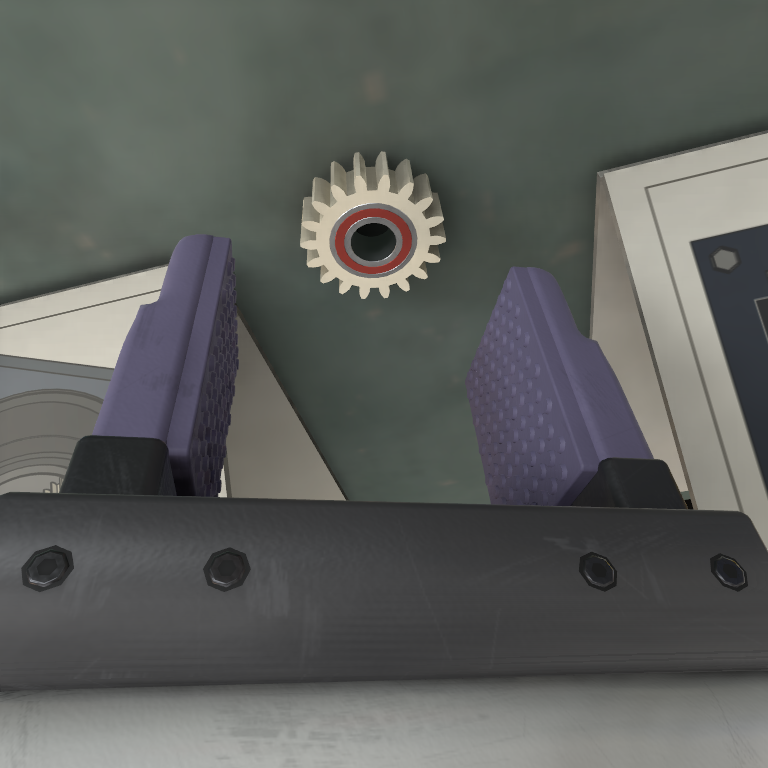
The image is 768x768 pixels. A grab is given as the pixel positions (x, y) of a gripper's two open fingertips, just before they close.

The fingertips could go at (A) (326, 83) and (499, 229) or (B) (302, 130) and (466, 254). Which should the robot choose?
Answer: B

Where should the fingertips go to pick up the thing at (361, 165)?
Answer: [[263, 230], [482, 213]]

